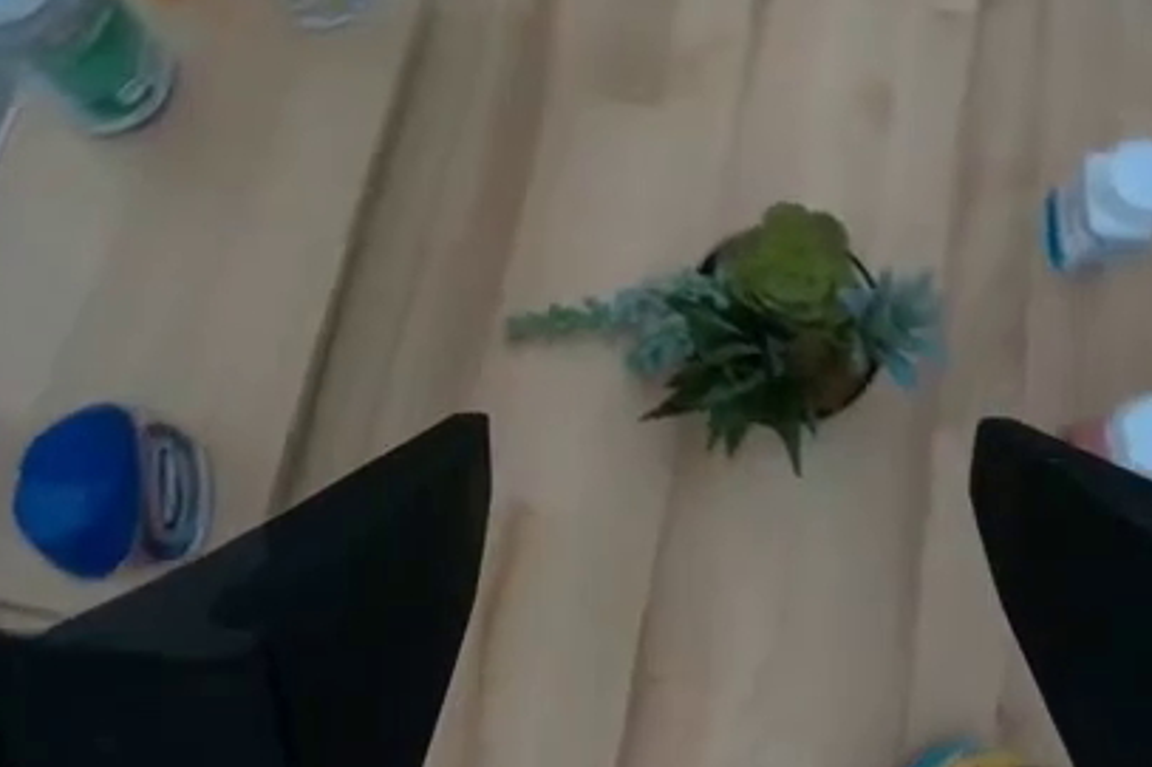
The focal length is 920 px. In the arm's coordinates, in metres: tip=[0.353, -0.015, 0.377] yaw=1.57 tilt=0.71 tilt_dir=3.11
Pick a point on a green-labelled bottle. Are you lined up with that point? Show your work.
Green-labelled bottle: at (46, 9)
Spot straight below the gripper: (668, 615)
Gap right in the picture ~ -0.280 m
Gap up in the picture ~ 0.248 m
Picture right, in the arm's axes = (cos(yaw), sin(yaw)) = (cos(1.57), sin(1.57)) = (0.001, 1.000)
Picture up, in the arm's axes = (-sin(yaw), cos(yaw)) = (-1.000, 0.001)
Move = gap right * picture right + gap up * picture up = -0.280 * (0.001, 1.000) + 0.248 * (-1.000, 0.001) = (-0.248, -0.280) m
Target = tip + move = (0.353, -0.015) + (-0.248, -0.280) = (0.105, -0.295) m
Length of the move = sqrt((-0.248)**2 + (-0.280)**2) = 0.374 m
Lined up (within 0.02 m)? 0.374 >= 0.02, so no
